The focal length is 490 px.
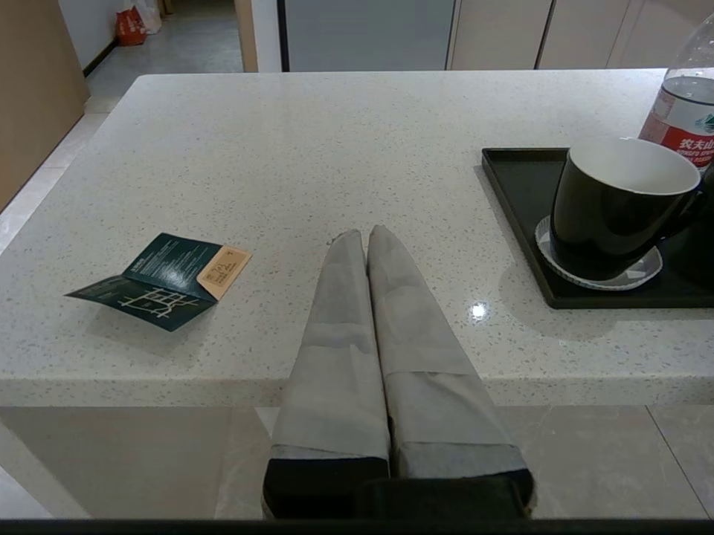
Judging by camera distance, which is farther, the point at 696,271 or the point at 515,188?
the point at 515,188

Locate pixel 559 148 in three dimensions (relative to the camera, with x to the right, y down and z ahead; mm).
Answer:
(233, -137, 578)

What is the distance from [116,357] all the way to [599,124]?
64.5cm

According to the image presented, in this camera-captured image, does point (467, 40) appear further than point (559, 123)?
Yes

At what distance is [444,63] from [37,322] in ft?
6.270

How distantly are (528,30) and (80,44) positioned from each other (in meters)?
2.720

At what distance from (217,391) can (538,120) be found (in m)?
0.557

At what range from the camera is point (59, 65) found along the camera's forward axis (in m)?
2.475

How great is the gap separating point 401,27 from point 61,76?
6.118 ft

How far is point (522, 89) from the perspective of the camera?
2.458 ft

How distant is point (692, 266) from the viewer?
44.5cm

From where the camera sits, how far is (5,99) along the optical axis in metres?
1.978

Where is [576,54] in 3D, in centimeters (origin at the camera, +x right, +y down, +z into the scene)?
(86.8, -84.5, 199.2)

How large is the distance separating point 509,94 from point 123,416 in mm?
662

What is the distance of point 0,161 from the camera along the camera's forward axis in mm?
1935

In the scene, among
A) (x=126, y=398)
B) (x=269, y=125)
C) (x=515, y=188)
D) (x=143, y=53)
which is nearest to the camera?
(x=126, y=398)

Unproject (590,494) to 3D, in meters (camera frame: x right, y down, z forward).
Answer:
(0.539, 0.526, 1.148)

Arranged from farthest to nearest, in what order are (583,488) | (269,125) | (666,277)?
1. (583,488)
2. (269,125)
3. (666,277)

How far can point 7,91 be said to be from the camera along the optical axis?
200.4 centimetres

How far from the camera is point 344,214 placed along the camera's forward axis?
0.496m

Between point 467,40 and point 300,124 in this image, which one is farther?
point 467,40

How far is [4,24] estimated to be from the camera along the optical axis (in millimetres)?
1997

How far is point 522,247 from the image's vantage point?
45.8 cm
